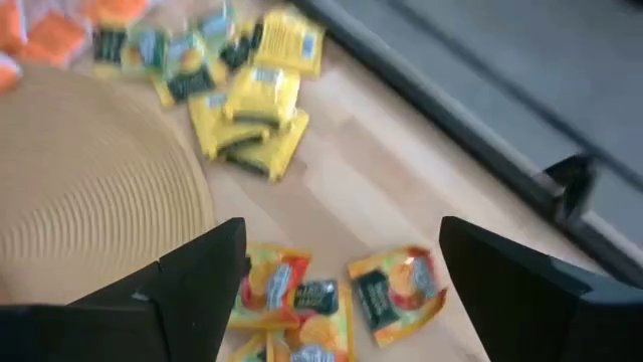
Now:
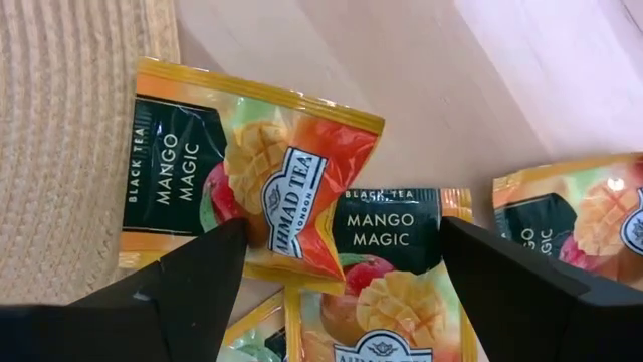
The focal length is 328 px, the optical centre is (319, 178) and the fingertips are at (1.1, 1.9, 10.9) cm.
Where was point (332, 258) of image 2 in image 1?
[292, 310]
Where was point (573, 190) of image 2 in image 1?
[385, 265]
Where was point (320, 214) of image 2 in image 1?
[289, 291]
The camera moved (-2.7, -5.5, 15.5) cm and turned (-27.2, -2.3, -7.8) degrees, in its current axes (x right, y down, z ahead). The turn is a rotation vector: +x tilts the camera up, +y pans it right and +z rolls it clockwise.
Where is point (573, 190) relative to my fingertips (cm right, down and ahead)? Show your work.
Same point in image 1: (385, 265)
Lens distortion: small
With the camera's turn undone = (385, 265) rotated by (27.2, 2.3, 7.8) degrees = (396, 116)
Parallax in x = 396 − 573 = -177 px
Pixels from centre = 396 − 319 = 77 px
Depth = (focal length × move right − pixels from centre × move ahead) ÷ parallax = (328 × (-2.7) − 77 × 15.5) ÷ (-177) = (-885.6 − 1193.5) ÷ (-177) = -2079.1 ÷ (-177) = 11.7 cm
Right of the camera ≈ 9.2 cm
Down from the camera ≈ 0.4 cm
Offset = (right, down, depth) − fingertips = (9.2, 0.4, 11.7) − (1.1, 1.9, 10.9) = (8.1, -1.5, 0.8) cm
Between the fingers? no
